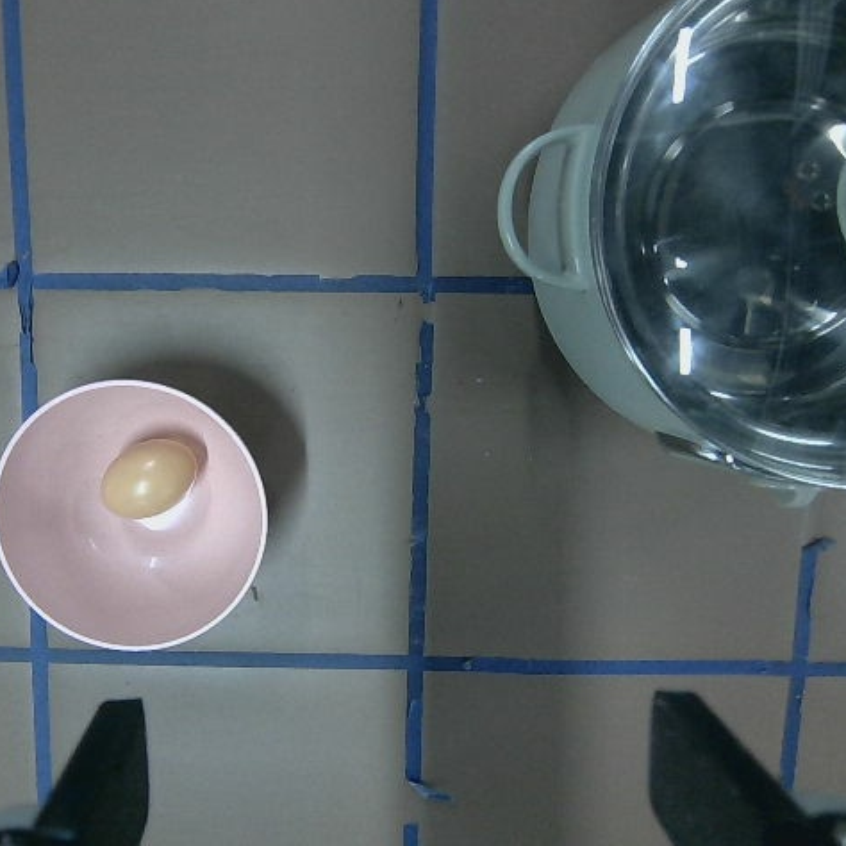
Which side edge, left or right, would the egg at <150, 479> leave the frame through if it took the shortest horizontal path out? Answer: left
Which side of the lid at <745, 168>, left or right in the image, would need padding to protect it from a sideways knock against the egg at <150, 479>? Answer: left
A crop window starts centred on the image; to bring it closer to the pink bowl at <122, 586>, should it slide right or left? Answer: left
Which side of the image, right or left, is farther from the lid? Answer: left
